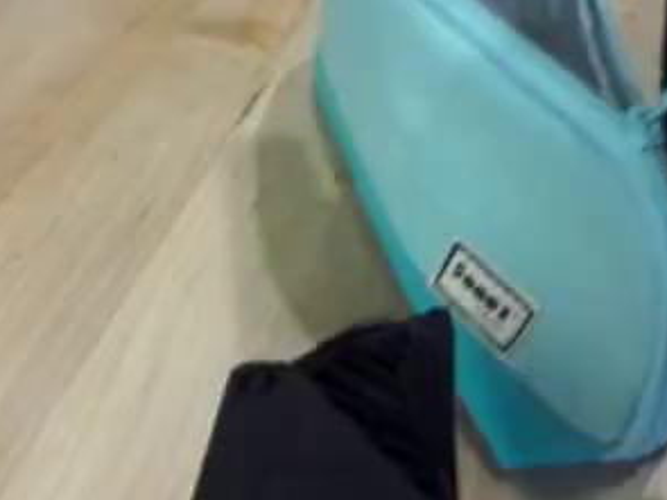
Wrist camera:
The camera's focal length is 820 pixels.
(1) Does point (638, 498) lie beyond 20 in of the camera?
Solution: no
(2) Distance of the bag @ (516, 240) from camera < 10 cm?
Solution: no
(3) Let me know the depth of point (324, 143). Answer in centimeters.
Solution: 33.6 cm
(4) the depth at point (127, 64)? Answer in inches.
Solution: 14.2 in
